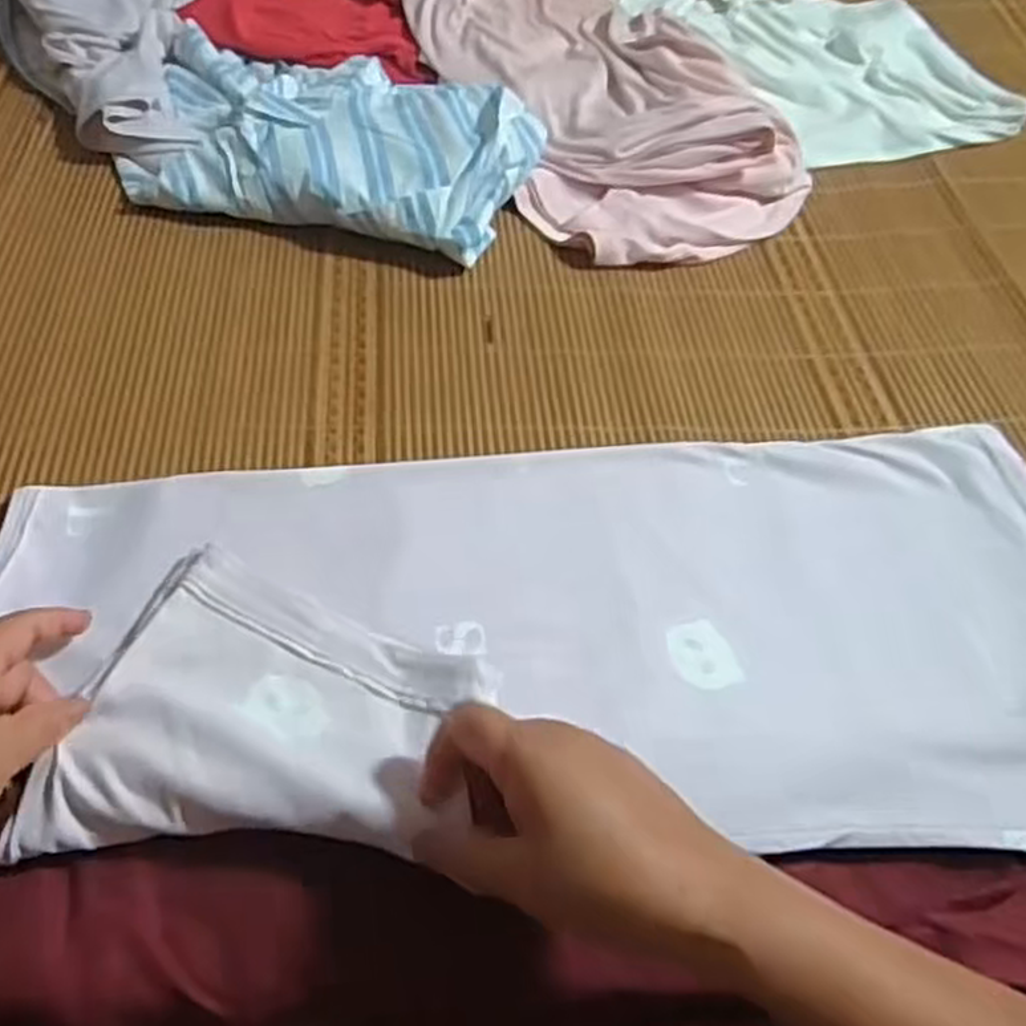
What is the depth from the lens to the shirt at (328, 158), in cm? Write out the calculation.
Edges: (164, 68), (544, 147)
Real size parallel to the image plane: about 32.7 cm
Size in the image = sqrt((544 - 164)^2 + (147 - 68)^2) = 388 px
Focal length: about 990 px
Distance from the camera = focal length * real size / size in the image = 990 * 32.7 / 388 = 83.4 cm
